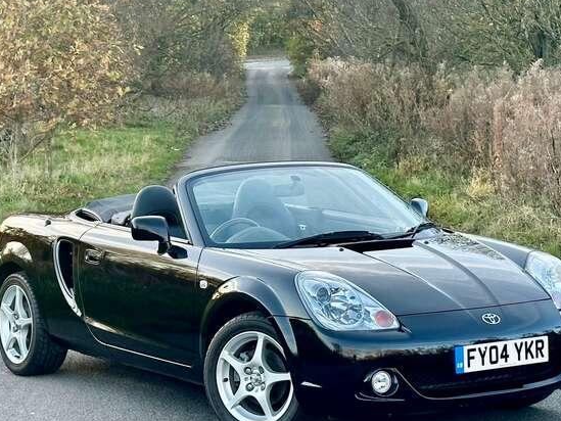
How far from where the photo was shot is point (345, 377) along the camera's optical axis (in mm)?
5274

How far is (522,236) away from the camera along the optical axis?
12.4 m

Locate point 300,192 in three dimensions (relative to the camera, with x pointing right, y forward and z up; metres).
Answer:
(0.12, 6.81, 0.10)

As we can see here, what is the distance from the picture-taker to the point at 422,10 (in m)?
27.3

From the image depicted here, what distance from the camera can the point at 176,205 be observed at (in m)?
6.67

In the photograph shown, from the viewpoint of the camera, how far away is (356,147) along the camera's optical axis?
2652cm

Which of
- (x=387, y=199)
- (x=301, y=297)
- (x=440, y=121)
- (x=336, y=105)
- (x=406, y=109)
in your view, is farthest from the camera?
(x=336, y=105)

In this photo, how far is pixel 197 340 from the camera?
19.8ft

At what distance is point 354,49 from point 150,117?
8.62 meters

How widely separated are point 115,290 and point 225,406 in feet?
4.13

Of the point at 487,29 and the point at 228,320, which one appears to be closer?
the point at 228,320

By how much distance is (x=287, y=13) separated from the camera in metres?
75.7

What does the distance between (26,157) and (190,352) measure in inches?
681

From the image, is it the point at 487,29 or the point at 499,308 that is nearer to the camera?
the point at 499,308

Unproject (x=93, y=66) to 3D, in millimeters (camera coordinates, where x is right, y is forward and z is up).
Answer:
(-3273, 20615, 2514)

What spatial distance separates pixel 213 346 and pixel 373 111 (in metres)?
20.2

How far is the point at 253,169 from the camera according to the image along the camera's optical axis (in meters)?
7.04

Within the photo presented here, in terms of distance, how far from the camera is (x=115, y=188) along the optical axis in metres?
21.2

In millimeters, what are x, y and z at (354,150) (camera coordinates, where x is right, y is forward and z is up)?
(1654, 26335, 1344)

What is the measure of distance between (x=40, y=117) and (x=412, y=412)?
16443 millimetres

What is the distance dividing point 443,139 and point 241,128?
21051 mm

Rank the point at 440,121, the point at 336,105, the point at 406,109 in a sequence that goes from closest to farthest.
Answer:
the point at 440,121
the point at 406,109
the point at 336,105

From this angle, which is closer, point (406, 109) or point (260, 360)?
point (260, 360)
